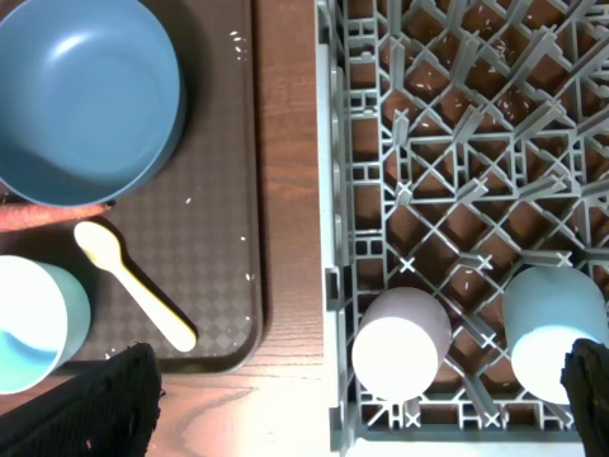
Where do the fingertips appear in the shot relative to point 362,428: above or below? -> Above.
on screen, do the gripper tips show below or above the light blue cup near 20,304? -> Below.
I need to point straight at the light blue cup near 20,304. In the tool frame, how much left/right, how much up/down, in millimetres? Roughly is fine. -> 327 millimetres left / 163 millimetres down.
